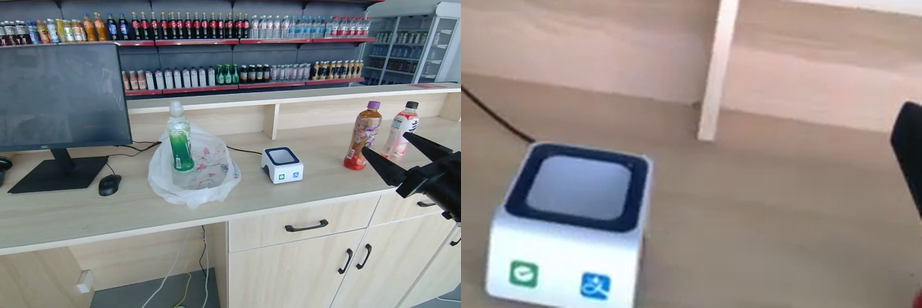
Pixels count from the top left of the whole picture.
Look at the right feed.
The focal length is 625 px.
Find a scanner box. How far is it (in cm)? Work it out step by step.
Pixel: (569, 230)
Edges: (492, 218), (642, 238)
Span in the image = sqrt((642 - 492)^2 + (238 - 218)^2) = 151 px
Real span ≈ 8.5 cm
Distance = focal length * real span / span in the image = 625 * 8.5 / 151 = 35.2 cm
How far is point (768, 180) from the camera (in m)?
0.548
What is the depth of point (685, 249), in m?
0.442
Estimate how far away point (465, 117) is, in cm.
61.7
